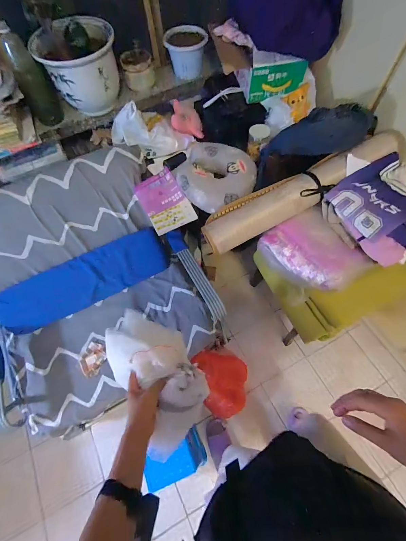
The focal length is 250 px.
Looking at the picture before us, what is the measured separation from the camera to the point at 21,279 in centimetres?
106.6

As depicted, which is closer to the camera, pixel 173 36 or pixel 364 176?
pixel 364 176

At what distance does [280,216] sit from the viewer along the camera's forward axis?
82.6 cm

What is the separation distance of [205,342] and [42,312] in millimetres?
742

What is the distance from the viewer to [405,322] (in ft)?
3.87

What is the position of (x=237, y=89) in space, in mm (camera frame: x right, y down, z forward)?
(133, -693, 968)

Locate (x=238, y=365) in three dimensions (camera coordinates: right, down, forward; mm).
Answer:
(177, 470, 1252)

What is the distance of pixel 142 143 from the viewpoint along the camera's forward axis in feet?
3.22

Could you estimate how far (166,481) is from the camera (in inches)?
37.80

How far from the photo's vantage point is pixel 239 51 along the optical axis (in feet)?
2.73

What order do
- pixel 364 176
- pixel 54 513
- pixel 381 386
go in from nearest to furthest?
pixel 364 176 < pixel 54 513 < pixel 381 386

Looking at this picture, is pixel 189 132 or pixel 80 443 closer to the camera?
pixel 189 132

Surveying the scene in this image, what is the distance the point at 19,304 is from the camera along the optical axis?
1081mm

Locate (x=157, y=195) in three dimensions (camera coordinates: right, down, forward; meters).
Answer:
(-0.174, -0.286, 0.962)

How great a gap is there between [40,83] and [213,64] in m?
0.62

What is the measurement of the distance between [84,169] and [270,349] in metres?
1.23

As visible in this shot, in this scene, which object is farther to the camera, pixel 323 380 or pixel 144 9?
pixel 323 380

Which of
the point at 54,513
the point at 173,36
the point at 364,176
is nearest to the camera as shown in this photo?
the point at 364,176

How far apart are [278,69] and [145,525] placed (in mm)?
1223

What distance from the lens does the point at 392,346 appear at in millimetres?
1259

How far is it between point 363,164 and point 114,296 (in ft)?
3.69

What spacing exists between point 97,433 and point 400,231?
1.50 m

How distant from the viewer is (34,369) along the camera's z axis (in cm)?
103.4
